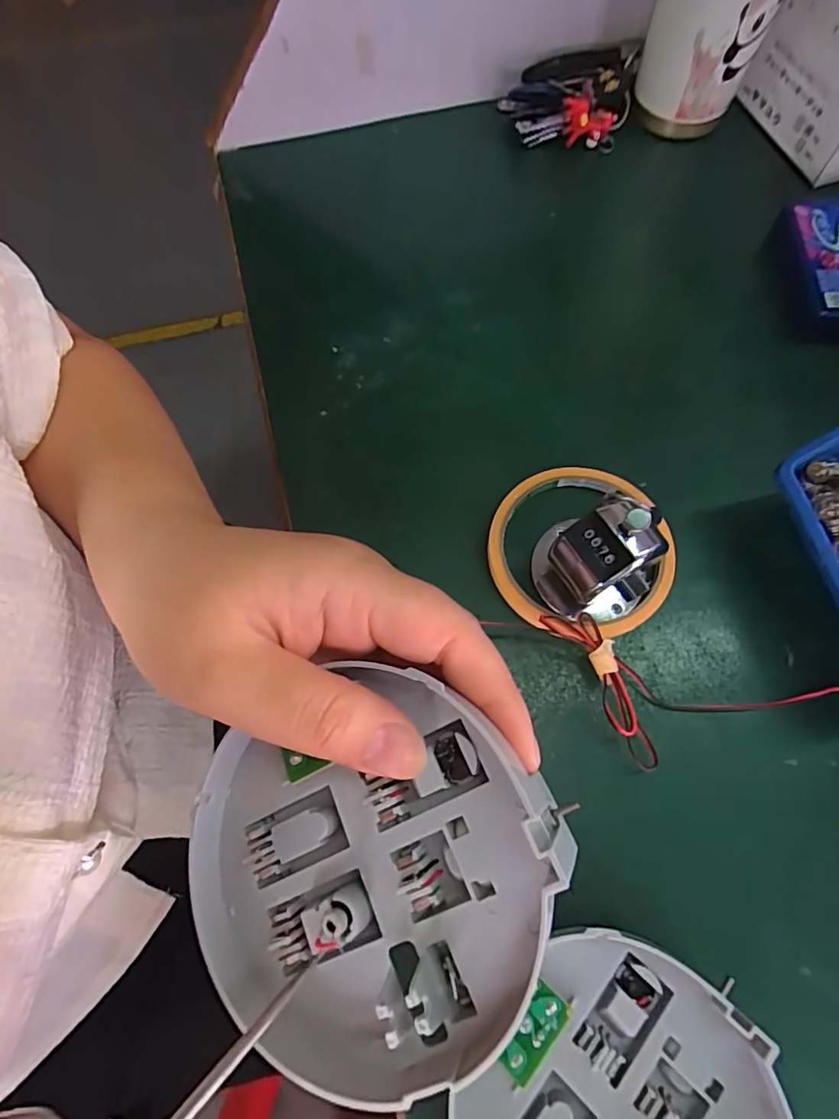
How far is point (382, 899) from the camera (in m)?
0.142
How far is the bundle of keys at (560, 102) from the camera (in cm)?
36.8
